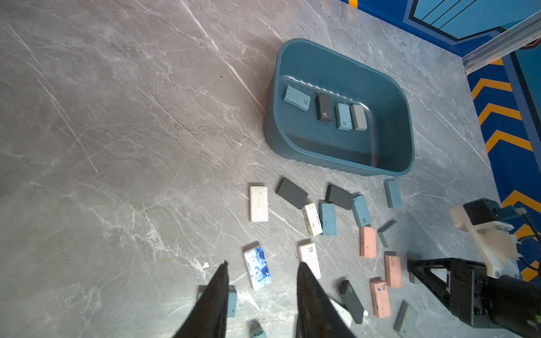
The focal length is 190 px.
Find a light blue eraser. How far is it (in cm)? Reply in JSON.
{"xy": [342, 108], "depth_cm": 34.1}
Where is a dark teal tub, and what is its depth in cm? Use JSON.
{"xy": [376, 150], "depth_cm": 35.3}
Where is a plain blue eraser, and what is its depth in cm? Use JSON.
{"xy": [391, 186], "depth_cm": 34.7}
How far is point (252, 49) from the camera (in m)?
0.318
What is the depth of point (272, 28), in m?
0.343
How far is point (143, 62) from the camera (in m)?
0.253
